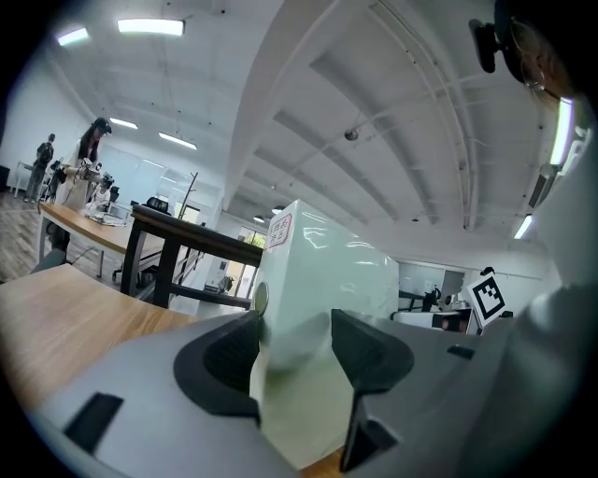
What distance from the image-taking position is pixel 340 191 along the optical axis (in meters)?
4.827

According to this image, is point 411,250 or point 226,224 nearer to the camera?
point 411,250

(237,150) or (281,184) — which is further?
(281,184)

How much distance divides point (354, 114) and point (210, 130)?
3.834 meters

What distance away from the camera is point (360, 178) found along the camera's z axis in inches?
148.70

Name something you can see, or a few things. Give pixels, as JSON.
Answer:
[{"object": "box", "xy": [319, 271]}]

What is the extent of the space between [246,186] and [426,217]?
24.033ft

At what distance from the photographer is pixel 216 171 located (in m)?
4.319

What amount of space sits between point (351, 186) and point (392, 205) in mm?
1769

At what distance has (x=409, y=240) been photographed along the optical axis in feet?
15.782

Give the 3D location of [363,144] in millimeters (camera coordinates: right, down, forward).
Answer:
(1468, -2162, 2622)

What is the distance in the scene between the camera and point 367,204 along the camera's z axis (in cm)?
498.7

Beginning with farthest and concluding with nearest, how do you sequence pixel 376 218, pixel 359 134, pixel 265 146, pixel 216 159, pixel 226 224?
pixel 226 224 → pixel 376 218 → pixel 216 159 → pixel 265 146 → pixel 359 134

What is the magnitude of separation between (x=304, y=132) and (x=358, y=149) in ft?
4.378

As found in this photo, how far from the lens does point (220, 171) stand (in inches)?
171.82

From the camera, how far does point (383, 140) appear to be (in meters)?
2.077

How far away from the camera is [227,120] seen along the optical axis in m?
2.746

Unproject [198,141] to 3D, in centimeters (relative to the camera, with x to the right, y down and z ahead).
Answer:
(-324.7, -326.4, 348.2)
